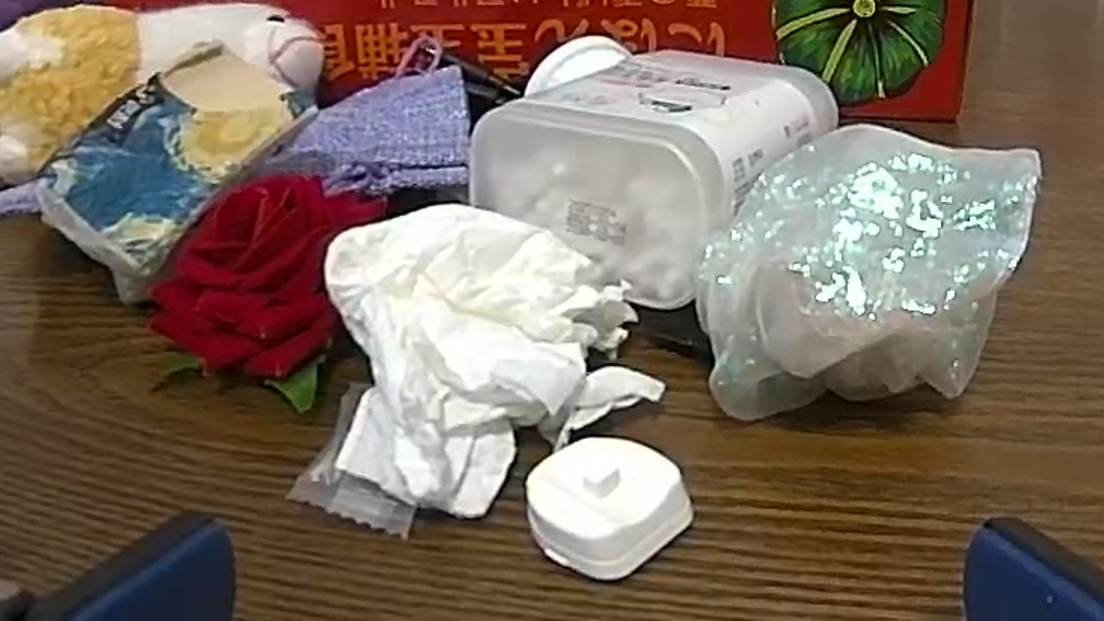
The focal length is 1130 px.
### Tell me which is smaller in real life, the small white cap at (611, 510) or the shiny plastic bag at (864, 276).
small white cap

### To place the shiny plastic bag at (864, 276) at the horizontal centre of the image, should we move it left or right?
left

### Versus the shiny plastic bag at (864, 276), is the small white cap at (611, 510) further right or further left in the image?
left

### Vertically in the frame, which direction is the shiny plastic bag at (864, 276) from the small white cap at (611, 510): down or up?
up

